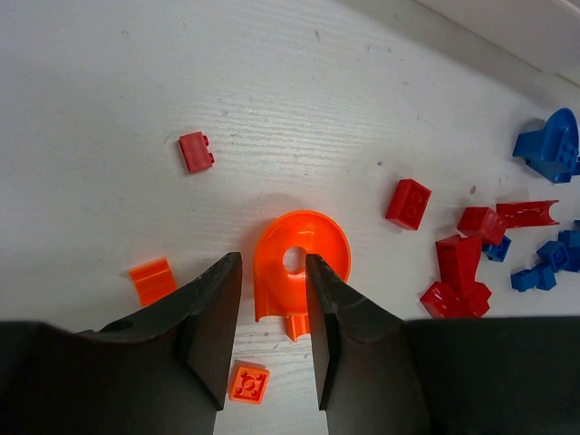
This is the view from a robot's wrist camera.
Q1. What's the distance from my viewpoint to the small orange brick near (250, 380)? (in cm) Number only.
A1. 16.7

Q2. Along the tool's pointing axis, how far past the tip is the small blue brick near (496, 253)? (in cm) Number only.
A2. 4.1

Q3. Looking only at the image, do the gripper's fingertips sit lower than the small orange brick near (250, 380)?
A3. no

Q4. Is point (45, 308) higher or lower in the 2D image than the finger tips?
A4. lower

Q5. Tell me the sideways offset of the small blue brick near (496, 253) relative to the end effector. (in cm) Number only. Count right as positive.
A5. 13.3

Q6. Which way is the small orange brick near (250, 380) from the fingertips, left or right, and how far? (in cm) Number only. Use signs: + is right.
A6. -1.4

